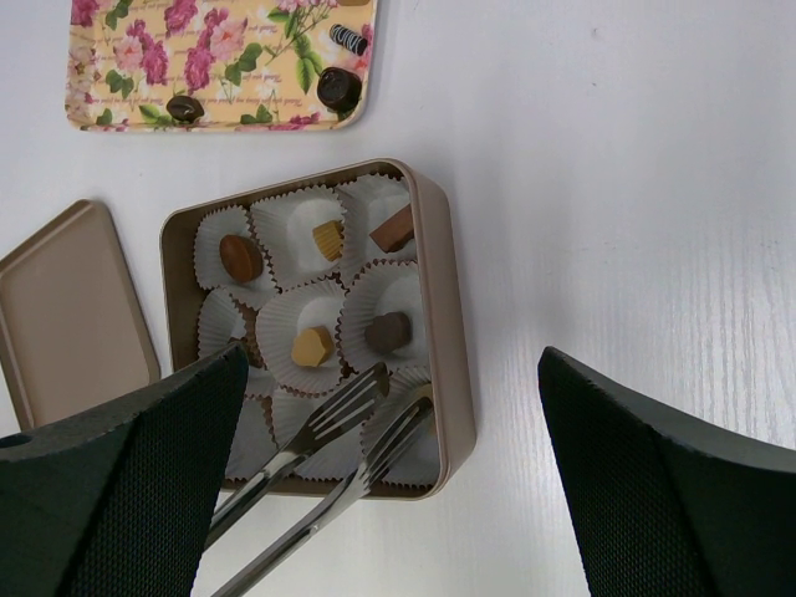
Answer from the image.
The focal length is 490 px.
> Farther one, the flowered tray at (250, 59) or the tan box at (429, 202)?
the flowered tray
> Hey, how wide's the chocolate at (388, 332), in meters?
~0.029 m
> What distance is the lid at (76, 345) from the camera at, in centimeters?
~44.3 cm
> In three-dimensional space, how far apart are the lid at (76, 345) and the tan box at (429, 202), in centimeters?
~37.1 cm
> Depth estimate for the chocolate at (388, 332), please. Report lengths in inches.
~11.9 in
